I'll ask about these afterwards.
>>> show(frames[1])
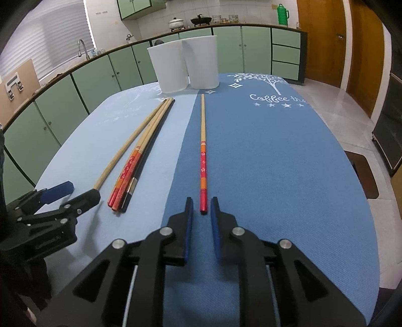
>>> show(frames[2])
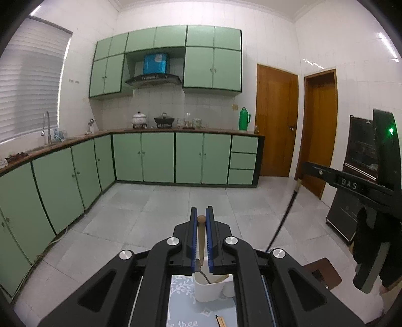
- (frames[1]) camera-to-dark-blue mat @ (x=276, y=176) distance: 14 centimetres
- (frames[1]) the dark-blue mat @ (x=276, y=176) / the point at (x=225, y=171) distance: 5 centimetres
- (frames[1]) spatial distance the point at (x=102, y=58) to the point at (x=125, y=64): 38 centimetres
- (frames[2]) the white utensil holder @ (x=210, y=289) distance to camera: 26 centimetres
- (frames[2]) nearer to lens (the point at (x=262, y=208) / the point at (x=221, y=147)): The point at (x=262, y=208)
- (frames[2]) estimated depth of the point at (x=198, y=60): 169 centimetres
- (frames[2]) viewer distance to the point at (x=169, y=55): 188 centimetres
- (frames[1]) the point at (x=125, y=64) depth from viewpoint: 141 centimetres
